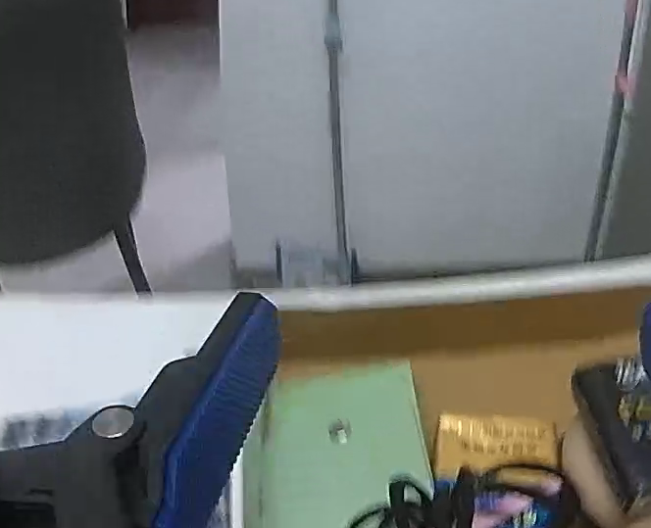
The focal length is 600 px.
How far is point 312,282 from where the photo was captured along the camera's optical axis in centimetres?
155.6

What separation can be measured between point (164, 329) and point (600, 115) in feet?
4.116

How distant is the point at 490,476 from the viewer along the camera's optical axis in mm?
228

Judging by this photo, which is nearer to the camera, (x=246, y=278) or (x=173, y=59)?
(x=246, y=278)

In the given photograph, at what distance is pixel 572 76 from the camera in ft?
4.057

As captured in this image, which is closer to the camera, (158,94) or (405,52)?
(405,52)

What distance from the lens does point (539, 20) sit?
116.5cm

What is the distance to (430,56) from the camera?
1.227 meters

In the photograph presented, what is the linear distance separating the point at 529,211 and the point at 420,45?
0.514 metres

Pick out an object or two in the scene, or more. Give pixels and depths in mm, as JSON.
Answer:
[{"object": "shallow cardboard box", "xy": [464, 328], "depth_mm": 303}, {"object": "gold packet", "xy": [498, 446], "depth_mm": 246}, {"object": "dark chair", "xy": [22, 108], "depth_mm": 819}, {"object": "mop", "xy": [333, 10], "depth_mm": 1160}, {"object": "green card", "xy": [341, 446], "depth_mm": 254}]

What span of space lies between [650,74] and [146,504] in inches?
54.09

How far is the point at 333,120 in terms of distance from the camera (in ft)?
4.286

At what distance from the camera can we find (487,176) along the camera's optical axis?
1.388 meters

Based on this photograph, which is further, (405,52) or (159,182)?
(159,182)

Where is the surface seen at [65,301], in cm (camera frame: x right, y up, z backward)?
(-17.2, -3.1, -37.1)

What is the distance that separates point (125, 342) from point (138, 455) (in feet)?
0.885

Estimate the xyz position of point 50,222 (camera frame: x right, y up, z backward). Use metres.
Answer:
(-0.479, 0.048, -0.967)

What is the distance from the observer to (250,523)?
0.212 m
